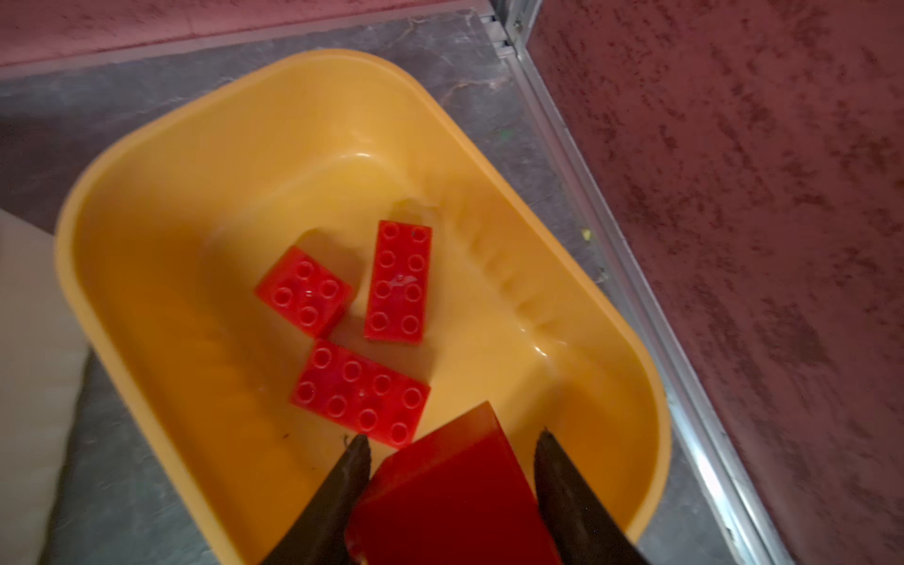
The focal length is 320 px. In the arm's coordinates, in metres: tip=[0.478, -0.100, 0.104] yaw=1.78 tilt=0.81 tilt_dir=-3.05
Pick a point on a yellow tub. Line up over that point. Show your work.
Yellow tub: pixel (318, 148)
Where the gripper would land: (442, 455)
Error right in the image ≈ -0.069 m
Error up in the image ≈ 0.150 m
Image right, in the arm's axes = (cos(yaw), sin(yaw)) = (cos(1.78), sin(1.78)) = (-0.208, 0.978)
Image up, in the arm's axes = (-sin(yaw), cos(yaw)) = (-0.978, -0.208)
Move = error right × image right + error up × image up = -0.069 × (-0.208, 0.978) + 0.150 × (-0.978, -0.208) = (-0.132, -0.099) m
New position = tip + move = (0.478, -0.100) + (-0.132, -0.099) = (0.346, -0.199) m
Length of the move = √((-0.132)² + (-0.099)²) = 0.165 m
Lined up before the move (within 0.02 m)? 0.165 ≥ 0.02, so no
